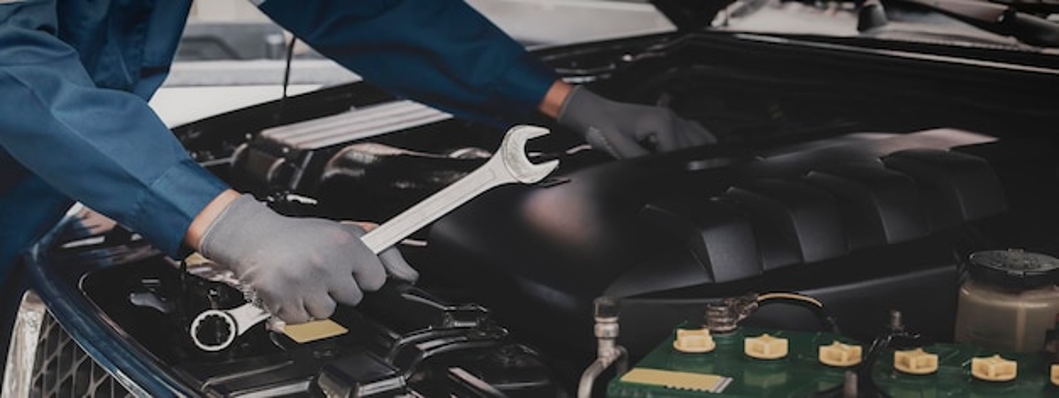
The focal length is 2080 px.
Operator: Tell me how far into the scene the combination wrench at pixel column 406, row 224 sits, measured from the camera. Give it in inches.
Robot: Its depth is about 55.3 in.
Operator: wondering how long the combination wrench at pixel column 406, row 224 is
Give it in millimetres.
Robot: Looks like 275 mm.
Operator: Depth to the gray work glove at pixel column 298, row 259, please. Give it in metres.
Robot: 1.372 m from the camera.
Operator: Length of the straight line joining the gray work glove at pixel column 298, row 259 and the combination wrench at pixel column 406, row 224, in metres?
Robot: Straight line: 0.081 m.
